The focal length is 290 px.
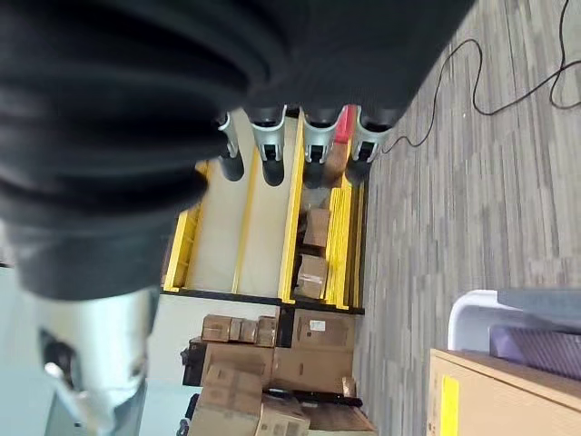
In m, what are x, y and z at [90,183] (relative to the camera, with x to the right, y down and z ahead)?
(-0.037, -0.010, 0.057)

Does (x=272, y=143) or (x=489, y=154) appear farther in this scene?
(x=489, y=154)

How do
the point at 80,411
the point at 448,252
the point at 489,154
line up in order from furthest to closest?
the point at 448,252 → the point at 489,154 → the point at 80,411

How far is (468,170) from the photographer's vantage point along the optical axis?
1.128 meters

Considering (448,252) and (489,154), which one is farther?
(448,252)

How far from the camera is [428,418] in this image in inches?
15.36

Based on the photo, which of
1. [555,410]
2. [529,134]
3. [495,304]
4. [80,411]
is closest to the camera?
[80,411]

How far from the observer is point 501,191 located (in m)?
0.959

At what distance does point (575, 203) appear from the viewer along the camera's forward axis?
728 mm

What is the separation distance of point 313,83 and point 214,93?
0.035m

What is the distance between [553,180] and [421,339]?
79.0 centimetres

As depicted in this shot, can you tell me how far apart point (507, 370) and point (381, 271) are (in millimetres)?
1499

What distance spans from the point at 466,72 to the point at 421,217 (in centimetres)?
65.0

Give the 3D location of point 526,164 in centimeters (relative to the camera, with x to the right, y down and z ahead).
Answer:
(78.0, -20.7, 88.0)

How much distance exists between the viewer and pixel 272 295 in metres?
2.047

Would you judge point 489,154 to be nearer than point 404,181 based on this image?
Yes

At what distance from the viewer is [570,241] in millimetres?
728

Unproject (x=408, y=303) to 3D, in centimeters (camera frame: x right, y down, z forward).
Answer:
(65.4, 35.5, 140.8)

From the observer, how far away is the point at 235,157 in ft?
0.592

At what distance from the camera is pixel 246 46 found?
0.061 m

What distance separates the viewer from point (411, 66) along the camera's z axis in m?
0.082

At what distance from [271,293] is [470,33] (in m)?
1.774

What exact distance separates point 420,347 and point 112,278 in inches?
57.81
